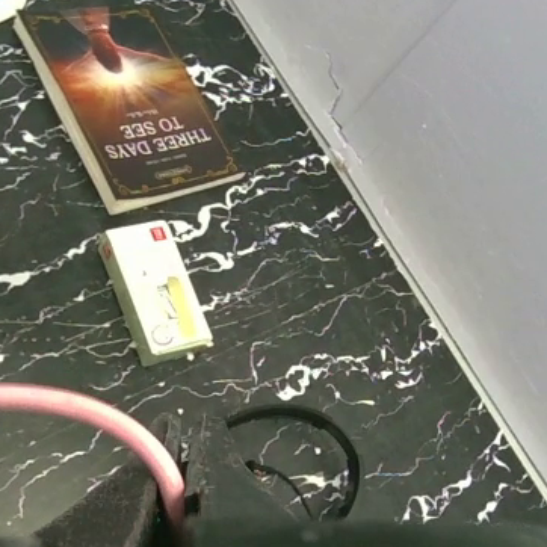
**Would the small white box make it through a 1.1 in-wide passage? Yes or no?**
No.

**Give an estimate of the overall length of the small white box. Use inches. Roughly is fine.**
5

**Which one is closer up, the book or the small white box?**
small white box

